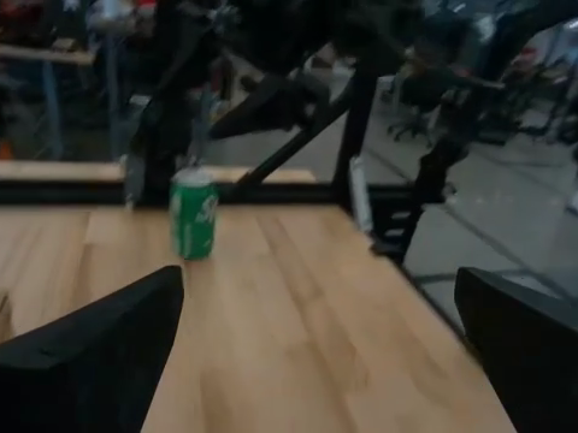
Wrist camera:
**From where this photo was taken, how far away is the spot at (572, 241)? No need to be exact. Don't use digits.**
two hundred ninety-nine centimetres

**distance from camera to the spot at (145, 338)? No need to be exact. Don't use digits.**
eight centimetres

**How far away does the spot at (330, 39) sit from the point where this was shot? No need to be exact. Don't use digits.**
thirty-eight centimetres

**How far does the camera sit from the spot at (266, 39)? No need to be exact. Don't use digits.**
thirty-six centimetres

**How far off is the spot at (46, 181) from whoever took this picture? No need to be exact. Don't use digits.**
seventy centimetres

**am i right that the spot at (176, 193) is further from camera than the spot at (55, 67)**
no

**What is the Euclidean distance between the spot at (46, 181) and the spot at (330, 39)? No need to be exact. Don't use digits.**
fifty-nine centimetres

